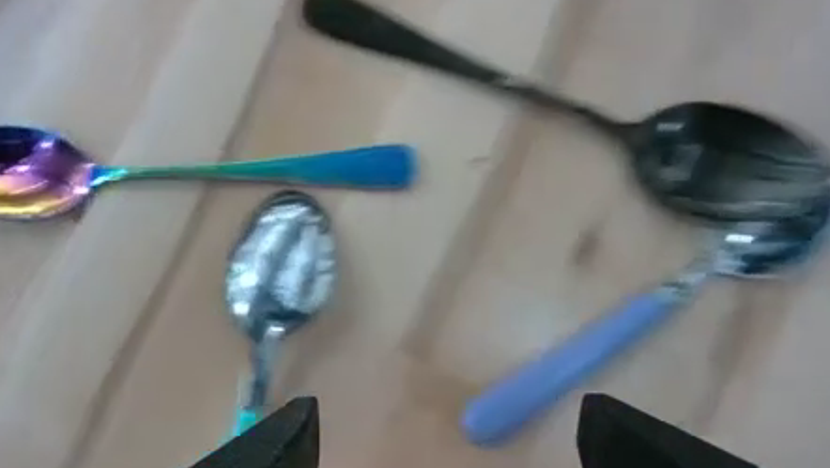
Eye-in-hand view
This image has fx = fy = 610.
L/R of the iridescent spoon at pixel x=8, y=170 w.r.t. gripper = Left
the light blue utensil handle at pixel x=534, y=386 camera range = 228mm
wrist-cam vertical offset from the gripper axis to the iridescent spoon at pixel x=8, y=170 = Up 30mm
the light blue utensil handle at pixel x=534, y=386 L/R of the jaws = Right
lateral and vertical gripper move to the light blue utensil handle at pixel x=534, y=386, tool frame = Right 41mm / down 48mm
